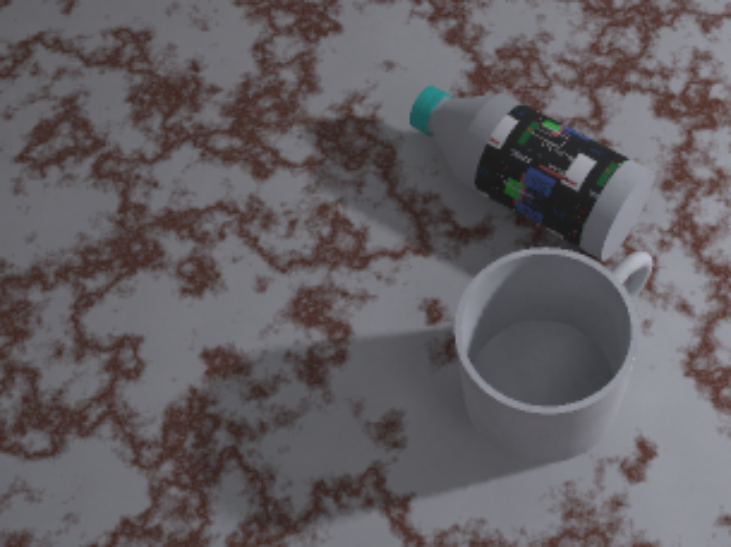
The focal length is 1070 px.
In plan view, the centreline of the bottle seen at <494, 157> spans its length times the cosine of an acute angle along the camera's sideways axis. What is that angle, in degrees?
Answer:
37
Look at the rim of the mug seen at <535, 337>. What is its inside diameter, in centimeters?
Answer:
9.0
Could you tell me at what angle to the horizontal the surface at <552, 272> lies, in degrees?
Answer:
89
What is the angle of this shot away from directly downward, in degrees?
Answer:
30
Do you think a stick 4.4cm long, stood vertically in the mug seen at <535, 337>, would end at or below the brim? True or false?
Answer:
True
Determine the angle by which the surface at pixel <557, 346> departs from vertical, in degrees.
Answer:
90
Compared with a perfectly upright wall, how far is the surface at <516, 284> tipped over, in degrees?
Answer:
1
